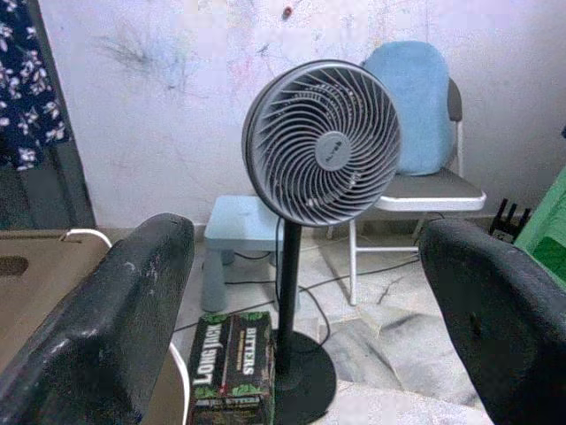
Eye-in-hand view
camera to the point at (33, 243) distance pls
Answer in m. about 0.262 metres
How far away from the viewer does the point at (330, 60) sit? Answer in m. about 0.537 metres
For the point at (319, 297) and the point at (348, 149), which is farther from the camera? the point at (319, 297)
